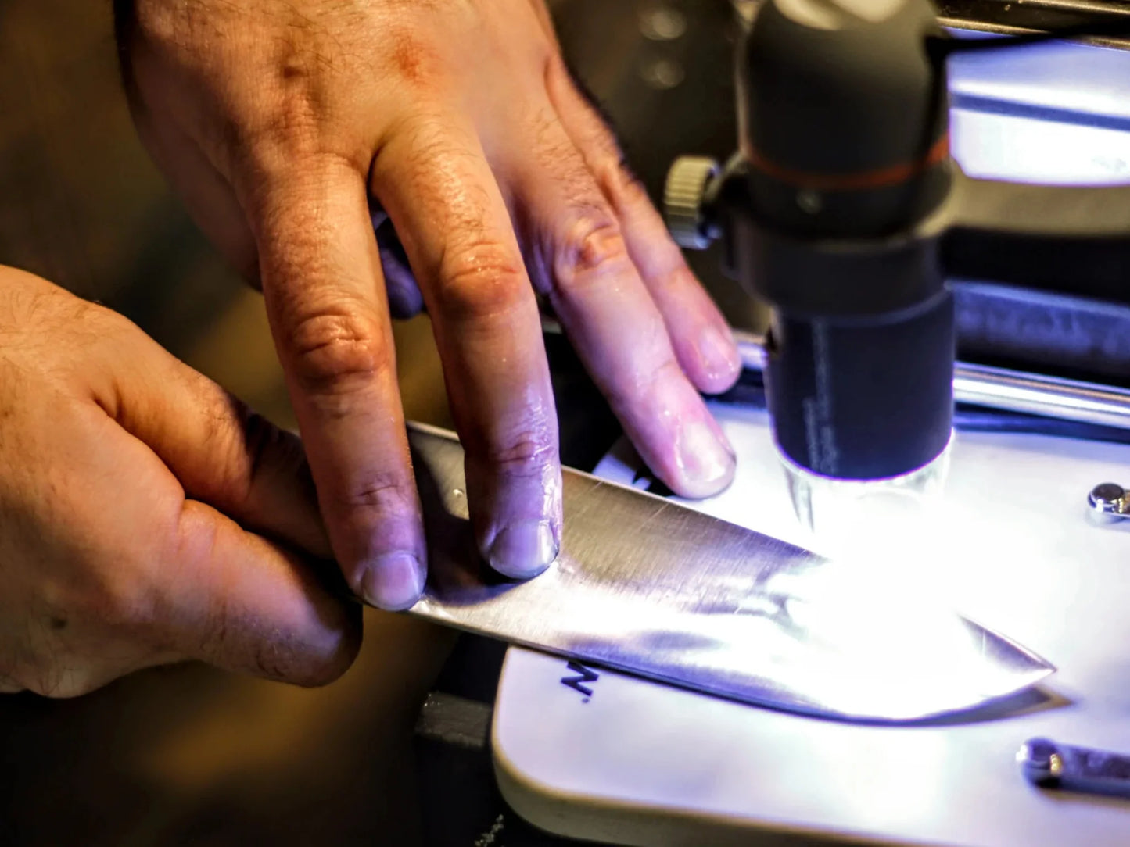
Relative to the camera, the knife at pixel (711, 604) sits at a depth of 34.4 cm.
